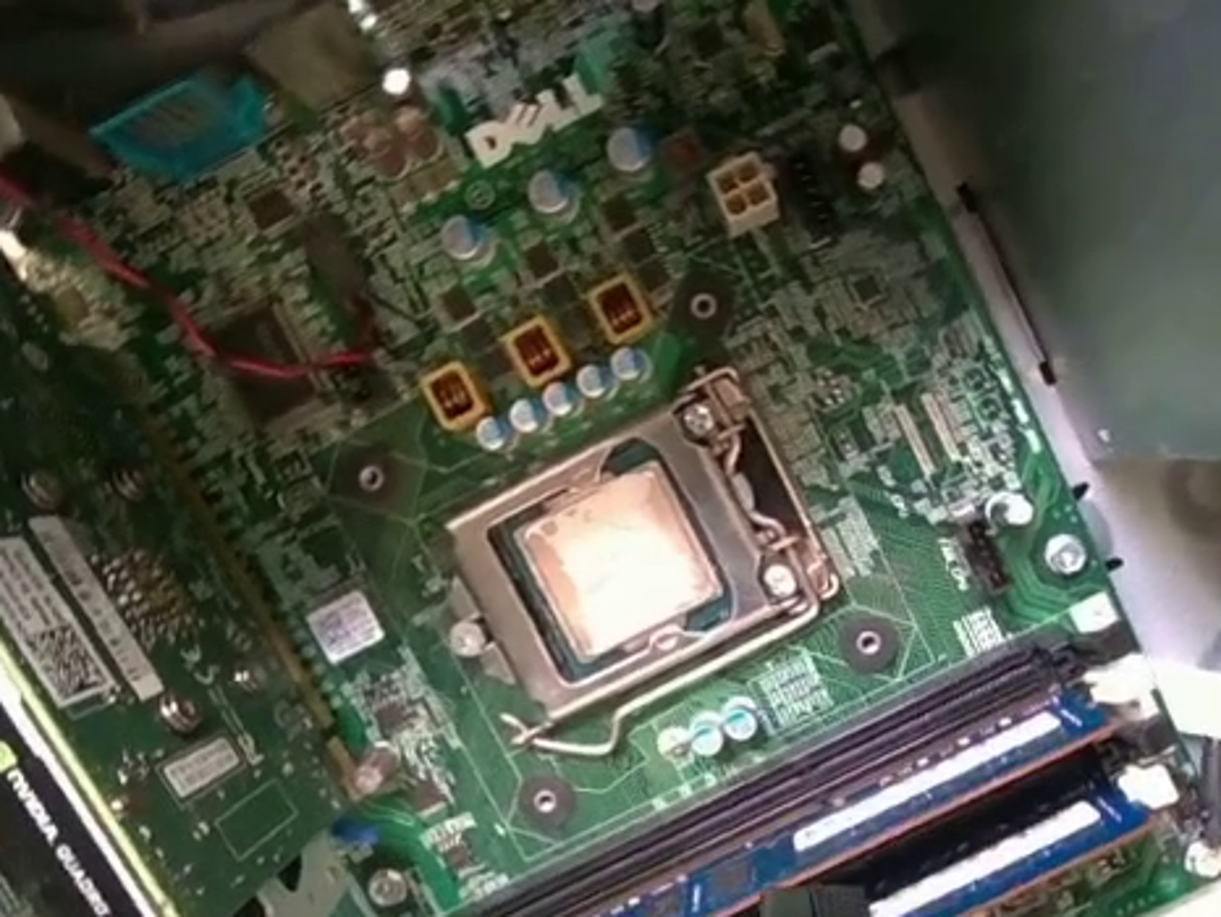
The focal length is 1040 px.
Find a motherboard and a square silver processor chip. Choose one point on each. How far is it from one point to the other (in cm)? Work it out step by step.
Motherboard: pixel (512, 533), depth ≈ 20.6 cm
Square silver processor chip: pixel (617, 559), depth ≈ 20.6 cm
Difference in the image plane ≈ 2.2 cm
Depth difference = 20.6 − 20.6 = 0.0 cm
Total distance = √(difference in the image plane² + depth difference²) = √(2.2² + 0.0²) = 2.2 cm
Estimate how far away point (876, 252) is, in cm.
20.3
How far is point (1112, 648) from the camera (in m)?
0.194
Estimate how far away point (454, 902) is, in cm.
22.0
